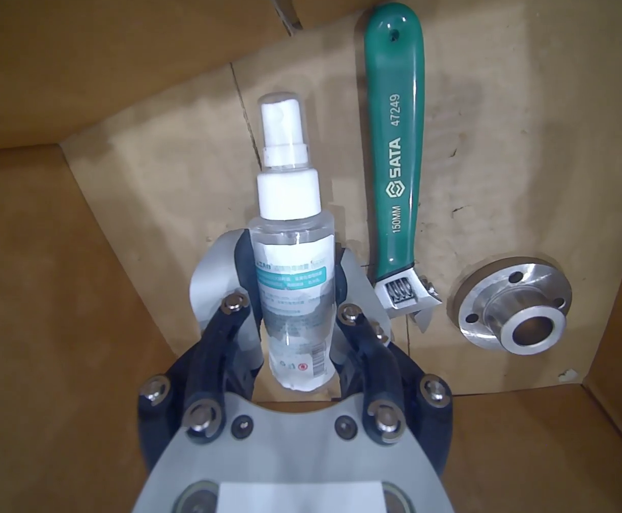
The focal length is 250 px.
* **estimated depth of the spray bottle @ (290, 239):** 94 mm
* **estimated depth of the point at (304, 14):** 75 mm
* **estimated depth of the point at (310, 304):** 106 mm
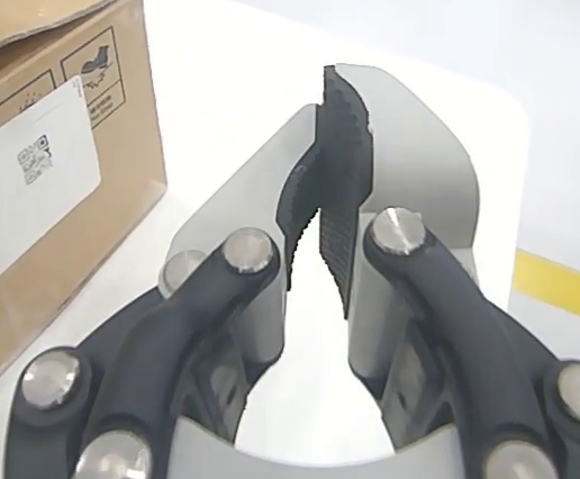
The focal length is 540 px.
* **estimated depth of the point at (455, 92):** 456 mm
* **estimated depth of the point at (73, 263):** 315 mm
* **estimated depth of the point at (335, 15):** 1543 mm
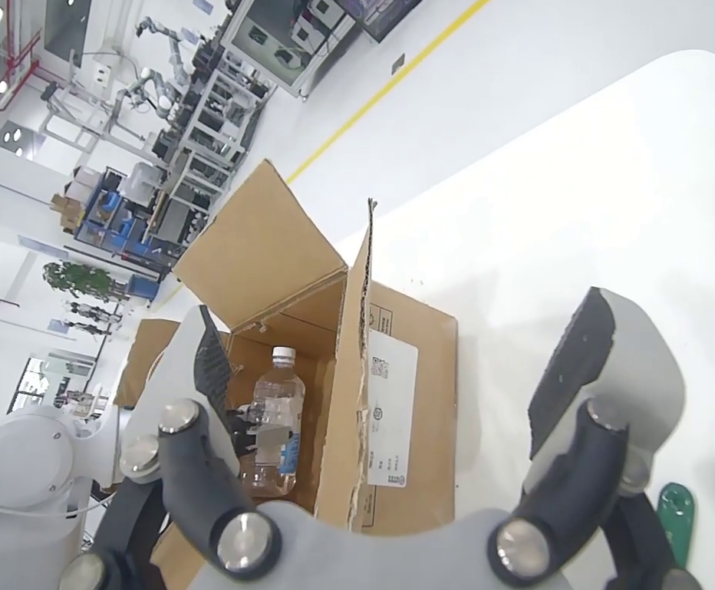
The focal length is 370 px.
* **estimated depth of the box @ (406, 393):** 343 mm
* **estimated depth of the point at (13, 109):** 5486 mm
* **estimated depth of the bottle @ (275, 408):** 502 mm
